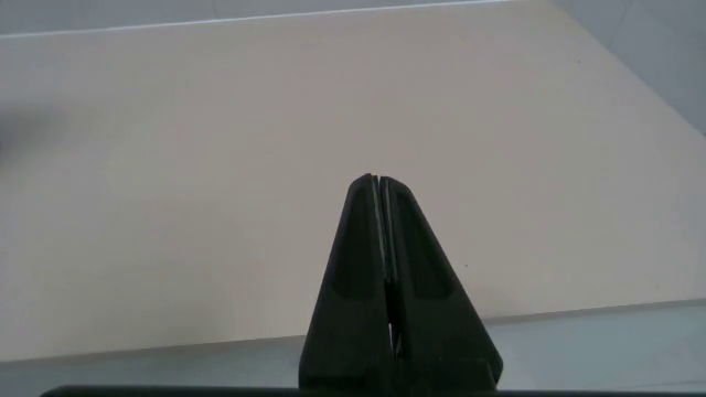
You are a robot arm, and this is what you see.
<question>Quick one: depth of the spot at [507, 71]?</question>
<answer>approx. 0.535 meters</answer>
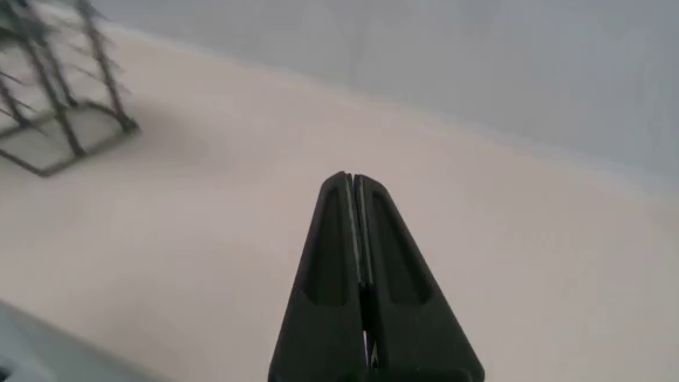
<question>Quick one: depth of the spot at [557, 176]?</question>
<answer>approx. 0.612 meters</answer>
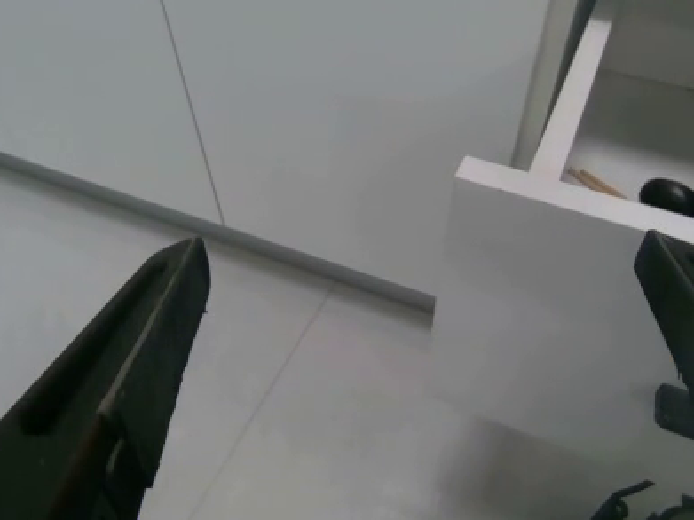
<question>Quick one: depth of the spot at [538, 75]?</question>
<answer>approx. 0.509 meters</answer>
